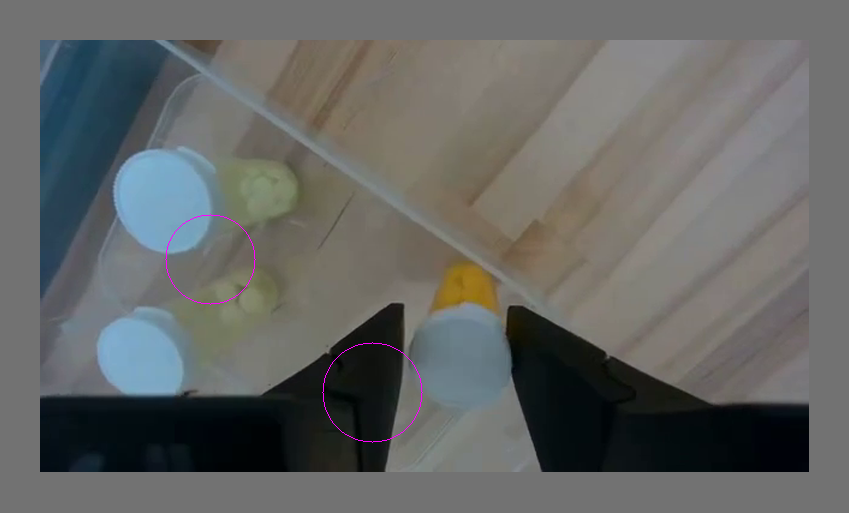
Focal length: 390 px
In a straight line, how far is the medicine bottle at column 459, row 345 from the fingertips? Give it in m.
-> 0.019 metres.
